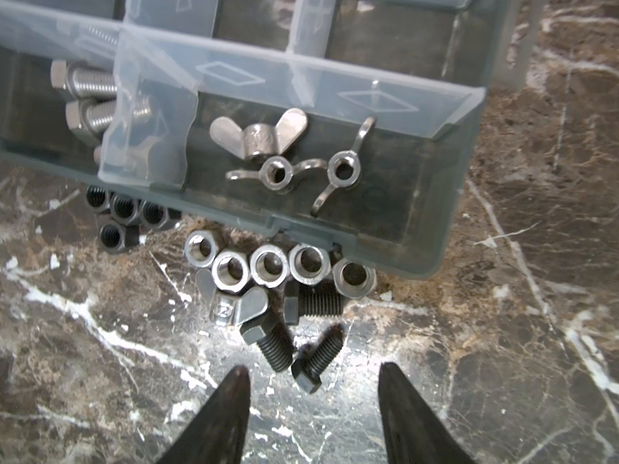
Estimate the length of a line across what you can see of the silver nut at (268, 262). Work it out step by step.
Physical span ≈ 2.4 cm
Edge pixels: (266, 245), (272, 287)
Apparent span = √((272 − 266)² + (287 − 245)²) = 42 px
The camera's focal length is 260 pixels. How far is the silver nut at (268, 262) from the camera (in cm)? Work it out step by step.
Distance from the camera = focal length × physical span / apparent span = 260 × 2.4 / 42 = 14.9 cm
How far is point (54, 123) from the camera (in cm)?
18.5
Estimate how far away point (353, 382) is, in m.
0.160
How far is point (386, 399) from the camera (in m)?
0.086
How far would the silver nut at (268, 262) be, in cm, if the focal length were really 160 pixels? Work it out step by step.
Distance from the camera = focal length × physical span / apparent span = 160 × 2.4 / 42 = 9.1 cm
